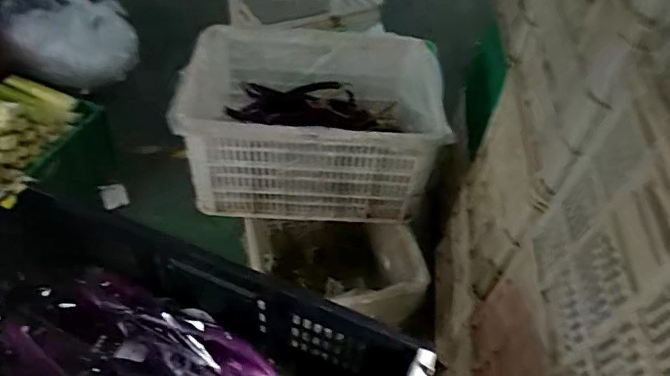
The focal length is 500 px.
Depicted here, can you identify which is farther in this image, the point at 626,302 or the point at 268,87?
the point at 268,87

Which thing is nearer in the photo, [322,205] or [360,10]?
[322,205]

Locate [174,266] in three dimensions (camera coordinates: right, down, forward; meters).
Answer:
(-0.221, 0.108, 0.686)

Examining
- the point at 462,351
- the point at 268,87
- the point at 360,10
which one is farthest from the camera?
the point at 360,10

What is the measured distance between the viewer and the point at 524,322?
80.8 centimetres

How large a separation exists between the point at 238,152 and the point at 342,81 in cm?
42.7

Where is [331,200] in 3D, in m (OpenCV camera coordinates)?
(-0.008, 0.032, 1.308)

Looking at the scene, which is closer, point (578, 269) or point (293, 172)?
point (578, 269)

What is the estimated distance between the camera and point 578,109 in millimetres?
769

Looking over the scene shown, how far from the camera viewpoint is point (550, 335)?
0.708 meters

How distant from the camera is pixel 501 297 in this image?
93.8 centimetres

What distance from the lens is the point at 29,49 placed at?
6.930 feet

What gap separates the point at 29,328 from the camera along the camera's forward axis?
679 millimetres

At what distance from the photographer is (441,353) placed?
1302mm

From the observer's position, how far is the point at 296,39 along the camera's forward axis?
145.8 centimetres

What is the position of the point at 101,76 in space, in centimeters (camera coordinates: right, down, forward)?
(-95.7, -45.8, 204.6)

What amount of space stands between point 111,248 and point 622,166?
68.6 centimetres

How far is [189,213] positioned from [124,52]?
715 millimetres

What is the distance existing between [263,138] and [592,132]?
0.691m

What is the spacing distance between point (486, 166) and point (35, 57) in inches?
76.75

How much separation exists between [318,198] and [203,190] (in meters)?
0.297

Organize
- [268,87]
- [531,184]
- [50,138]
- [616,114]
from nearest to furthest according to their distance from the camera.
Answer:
[616,114] < [531,184] < [268,87] < [50,138]

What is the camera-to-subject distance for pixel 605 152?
25.54 inches
